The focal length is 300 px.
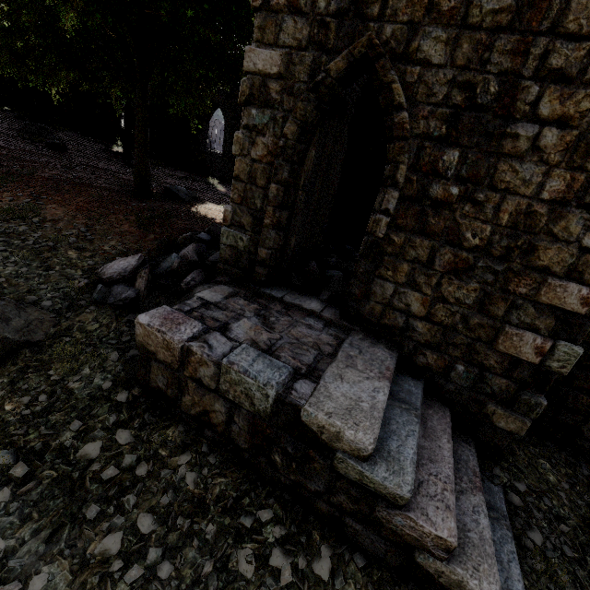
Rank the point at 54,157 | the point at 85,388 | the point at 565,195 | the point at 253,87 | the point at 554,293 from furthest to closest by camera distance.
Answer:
the point at 54,157
the point at 253,87
the point at 85,388
the point at 554,293
the point at 565,195

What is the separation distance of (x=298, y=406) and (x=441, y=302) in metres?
2.80

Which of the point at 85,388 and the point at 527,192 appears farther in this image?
the point at 85,388

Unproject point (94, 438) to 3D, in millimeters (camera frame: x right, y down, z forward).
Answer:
(-2623, 1875, 3859)

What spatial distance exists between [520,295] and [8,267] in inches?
362

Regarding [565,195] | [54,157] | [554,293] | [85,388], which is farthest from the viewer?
[54,157]

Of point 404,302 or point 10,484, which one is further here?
point 404,302

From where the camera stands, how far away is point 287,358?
407 cm

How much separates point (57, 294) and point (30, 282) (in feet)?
2.23

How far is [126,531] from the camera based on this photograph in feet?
10.5

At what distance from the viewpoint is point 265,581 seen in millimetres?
3115

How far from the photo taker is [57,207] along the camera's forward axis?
26.6 ft

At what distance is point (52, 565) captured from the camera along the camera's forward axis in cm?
288

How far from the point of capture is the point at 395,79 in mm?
4000

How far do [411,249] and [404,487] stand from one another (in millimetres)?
3160

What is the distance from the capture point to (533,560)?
12.4 feet

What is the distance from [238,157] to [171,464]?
495 cm

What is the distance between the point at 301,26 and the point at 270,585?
7.11 m

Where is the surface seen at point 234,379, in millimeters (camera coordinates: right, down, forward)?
(-738, 1030, 3604)

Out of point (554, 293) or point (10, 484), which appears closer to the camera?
point (10, 484)

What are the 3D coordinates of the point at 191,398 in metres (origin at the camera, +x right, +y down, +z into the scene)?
(-1.43, 1.43, 4.08)

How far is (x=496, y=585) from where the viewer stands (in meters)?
2.97

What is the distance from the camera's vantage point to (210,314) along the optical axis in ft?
15.3
